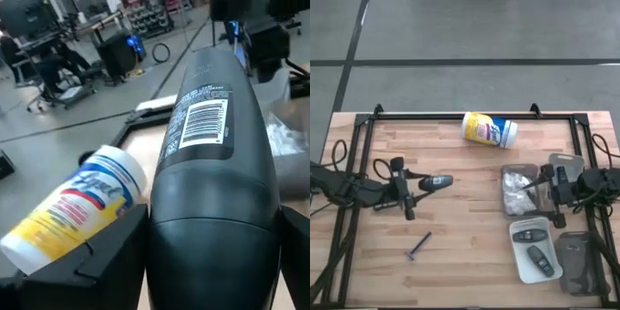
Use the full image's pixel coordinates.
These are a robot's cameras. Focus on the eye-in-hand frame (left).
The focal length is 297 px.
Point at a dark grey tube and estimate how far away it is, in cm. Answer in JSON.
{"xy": [211, 164], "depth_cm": 9.2}
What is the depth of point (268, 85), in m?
0.546
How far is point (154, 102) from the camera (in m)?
0.847
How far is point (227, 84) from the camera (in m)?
0.116
